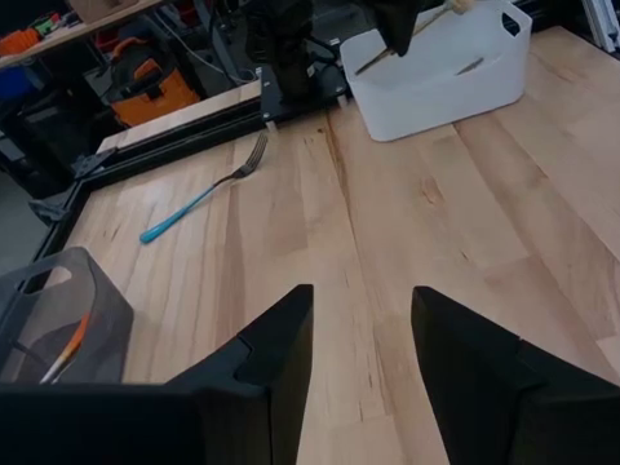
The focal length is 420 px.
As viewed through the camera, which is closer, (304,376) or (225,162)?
(304,376)

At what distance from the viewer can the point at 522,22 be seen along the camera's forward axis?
416 millimetres

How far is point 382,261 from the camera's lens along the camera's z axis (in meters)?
0.37

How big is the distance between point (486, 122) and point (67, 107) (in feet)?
9.13

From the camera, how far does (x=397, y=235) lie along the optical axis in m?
0.38

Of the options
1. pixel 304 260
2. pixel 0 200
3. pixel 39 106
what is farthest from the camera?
pixel 0 200

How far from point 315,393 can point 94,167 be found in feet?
1.82

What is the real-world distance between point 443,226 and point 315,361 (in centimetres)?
16.3

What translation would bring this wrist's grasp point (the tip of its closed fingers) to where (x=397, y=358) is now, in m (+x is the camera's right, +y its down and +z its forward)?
(0.047, 0.071, 0.190)

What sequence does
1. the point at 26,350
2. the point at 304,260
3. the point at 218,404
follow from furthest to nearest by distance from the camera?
the point at 26,350
the point at 304,260
the point at 218,404

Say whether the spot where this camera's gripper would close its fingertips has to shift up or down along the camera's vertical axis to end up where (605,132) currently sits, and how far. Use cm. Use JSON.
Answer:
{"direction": "up", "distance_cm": 11.5}

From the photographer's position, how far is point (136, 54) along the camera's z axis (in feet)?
8.33

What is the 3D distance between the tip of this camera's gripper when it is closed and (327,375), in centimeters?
21.9

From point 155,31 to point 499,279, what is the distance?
3.35 metres

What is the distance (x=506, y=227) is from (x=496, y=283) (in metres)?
0.06

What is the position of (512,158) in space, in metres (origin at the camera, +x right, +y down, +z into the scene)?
(0.199, -0.073, 0.400)

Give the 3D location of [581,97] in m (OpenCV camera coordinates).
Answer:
(0.289, -0.144, 0.427)

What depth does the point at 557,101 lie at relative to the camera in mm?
435

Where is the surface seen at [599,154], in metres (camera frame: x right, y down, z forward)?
(0.264, -0.071, 0.365)

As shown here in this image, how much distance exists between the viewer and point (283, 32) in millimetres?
515

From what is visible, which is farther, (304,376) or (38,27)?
(38,27)

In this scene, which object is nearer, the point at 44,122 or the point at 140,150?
the point at 140,150

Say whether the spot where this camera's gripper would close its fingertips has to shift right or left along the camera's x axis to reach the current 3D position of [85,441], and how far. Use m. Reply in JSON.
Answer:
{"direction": "left", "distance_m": 0.035}

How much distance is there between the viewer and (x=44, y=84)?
279.5 cm

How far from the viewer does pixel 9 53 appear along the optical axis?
2.56 m

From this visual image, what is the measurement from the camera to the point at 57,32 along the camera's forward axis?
100.19 inches

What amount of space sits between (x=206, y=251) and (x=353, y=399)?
24.8cm
